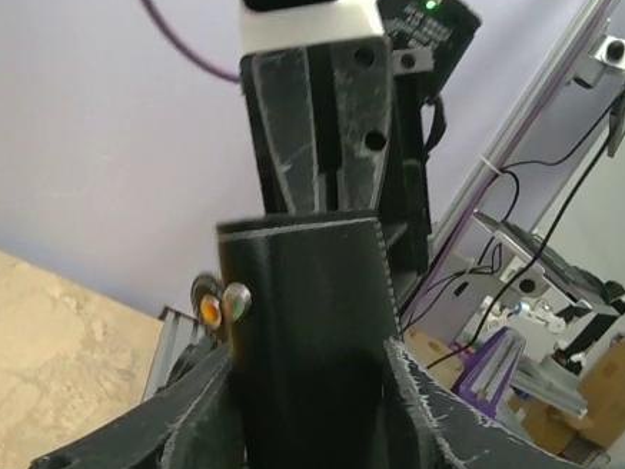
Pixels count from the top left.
| excess range of the spot at (x=478, y=351) relative to the spot at (x=269, y=13) | 73.6 cm |
| distance from camera to the spot at (x=565, y=236) | 231.3 cm |
| the spot at (x=363, y=269) camera range | 12.4 cm |
| the spot at (x=336, y=256) compared to the spot at (x=196, y=62), nearer | the spot at (x=336, y=256) |
| camera range to the spot at (x=471, y=325) | 97.8 cm |
